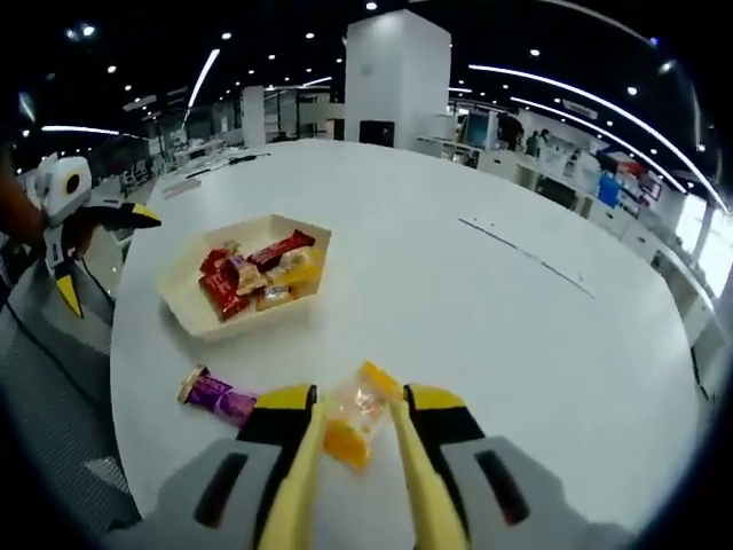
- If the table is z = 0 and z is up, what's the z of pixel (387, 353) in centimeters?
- 0.0 cm.
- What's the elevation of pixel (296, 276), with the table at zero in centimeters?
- 2.9 cm.
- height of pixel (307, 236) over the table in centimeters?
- 2.0 cm.
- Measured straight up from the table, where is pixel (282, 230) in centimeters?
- 1.7 cm.
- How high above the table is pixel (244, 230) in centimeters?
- 2.3 cm.
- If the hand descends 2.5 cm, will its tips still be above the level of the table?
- Yes.
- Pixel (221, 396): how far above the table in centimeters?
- 1.5 cm.
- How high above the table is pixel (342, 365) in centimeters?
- 0.0 cm.
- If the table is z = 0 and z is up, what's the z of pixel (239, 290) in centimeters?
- 2.3 cm.
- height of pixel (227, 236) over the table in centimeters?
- 2.2 cm.
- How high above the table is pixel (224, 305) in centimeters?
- 1.8 cm.
